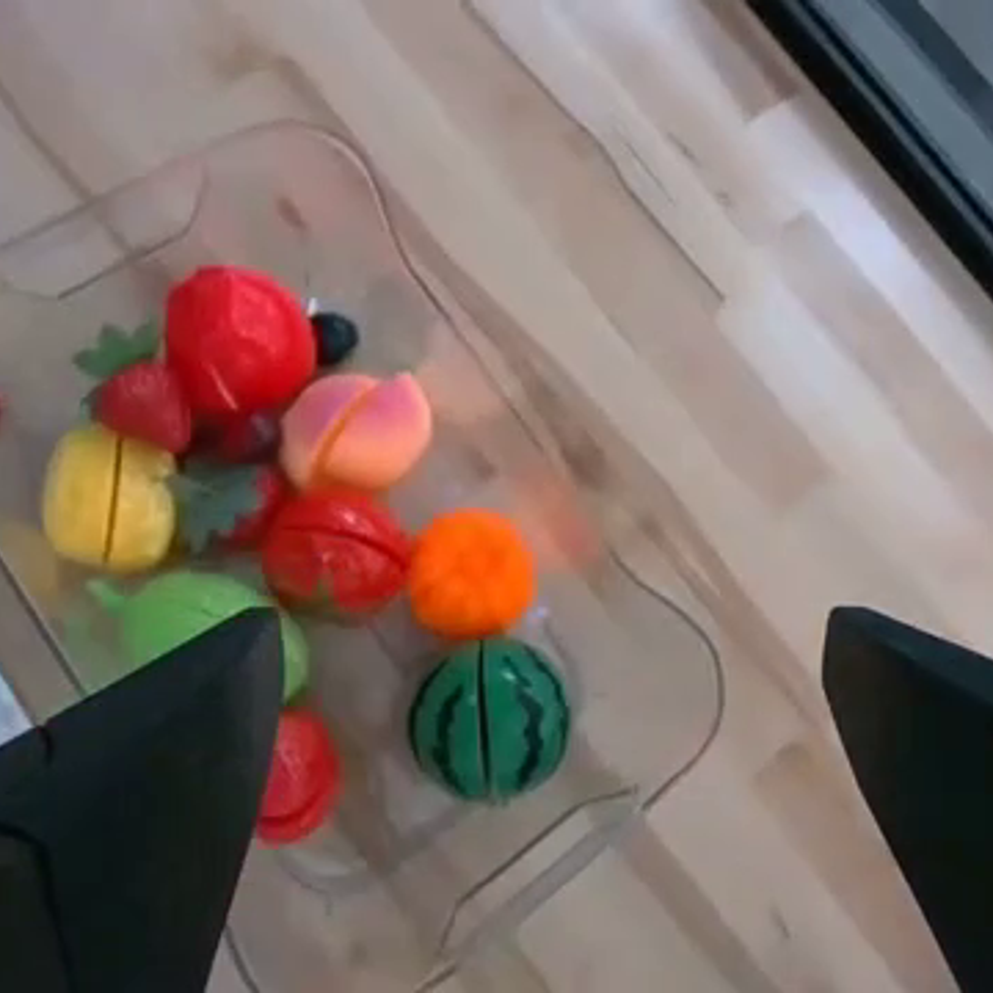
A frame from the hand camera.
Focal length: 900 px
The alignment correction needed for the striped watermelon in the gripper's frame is 1.3 cm left and 12.8 cm down.
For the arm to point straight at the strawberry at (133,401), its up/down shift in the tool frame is 2.6 cm down.
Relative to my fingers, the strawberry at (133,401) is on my left.
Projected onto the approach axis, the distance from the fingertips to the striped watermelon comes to 17.2 cm.
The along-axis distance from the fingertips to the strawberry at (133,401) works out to 21.9 cm.
